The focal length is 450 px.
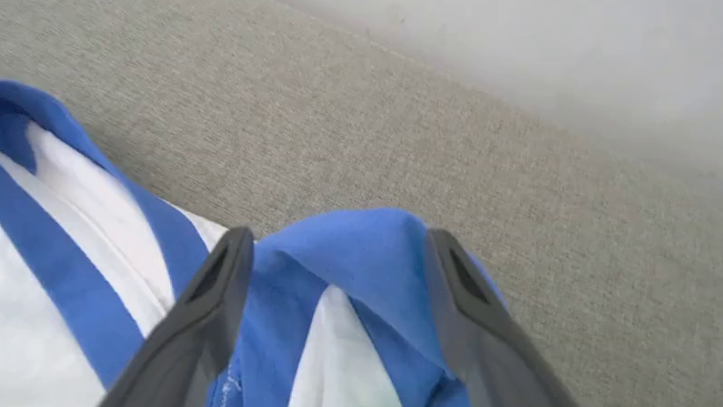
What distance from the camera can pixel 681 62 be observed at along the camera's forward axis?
0.918 feet

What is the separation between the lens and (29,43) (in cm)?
23.4

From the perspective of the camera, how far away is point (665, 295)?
0.231 meters

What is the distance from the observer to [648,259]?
9.40 inches

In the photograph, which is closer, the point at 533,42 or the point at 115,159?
the point at 115,159

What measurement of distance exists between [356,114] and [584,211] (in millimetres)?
132

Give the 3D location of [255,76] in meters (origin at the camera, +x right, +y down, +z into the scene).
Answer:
(-0.061, -0.072, 0.249)

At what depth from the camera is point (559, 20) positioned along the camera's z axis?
292mm

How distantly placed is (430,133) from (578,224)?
0.090m

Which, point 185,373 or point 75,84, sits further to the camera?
point 75,84

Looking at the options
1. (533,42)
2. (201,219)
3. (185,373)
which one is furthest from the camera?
(533,42)

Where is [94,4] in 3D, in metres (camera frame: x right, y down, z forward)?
(-0.163, -0.121, 0.258)

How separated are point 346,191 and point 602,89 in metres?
0.217

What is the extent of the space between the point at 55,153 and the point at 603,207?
0.272 meters

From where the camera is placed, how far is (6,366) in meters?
0.161

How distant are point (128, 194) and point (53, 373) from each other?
0.072m

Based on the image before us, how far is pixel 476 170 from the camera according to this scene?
244mm

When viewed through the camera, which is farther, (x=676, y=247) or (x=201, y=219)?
(x=676, y=247)

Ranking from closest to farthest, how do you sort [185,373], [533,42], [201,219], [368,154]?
[185,373]
[201,219]
[368,154]
[533,42]

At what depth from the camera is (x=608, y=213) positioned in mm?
247

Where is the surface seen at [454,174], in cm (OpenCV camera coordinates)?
(4.8, -1.5, 24.0)

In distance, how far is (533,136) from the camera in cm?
26.3

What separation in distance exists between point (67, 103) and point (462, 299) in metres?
0.225
